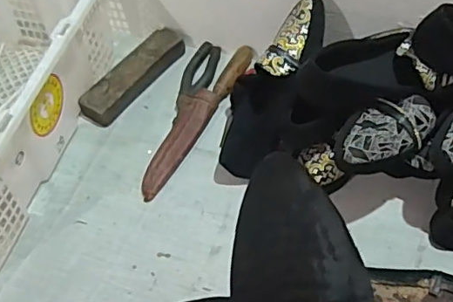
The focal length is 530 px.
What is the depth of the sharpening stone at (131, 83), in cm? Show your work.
Opposite edges: (87, 118), (177, 31)
True size across the line of sight ≈ 20.0 cm
Size in pixels = sqrt((177 - 87)^2 + (118 - 31)^2) = 125 px
Distance from the camera = focal length * true size / size in pixels = 530 * 20.0 / 125 = 84.8 cm
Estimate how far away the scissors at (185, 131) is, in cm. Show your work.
Opposite edges: (212, 43), (151, 201)
True size across the line of sight ≈ 25.8 cm
Size in pixels = sqrt((212 - 151)^2 + (201 - 43)^2) = 169 px
Distance from the camera = focal length * true size / size in pixels = 530 * 25.8 / 169 = 80.9 cm
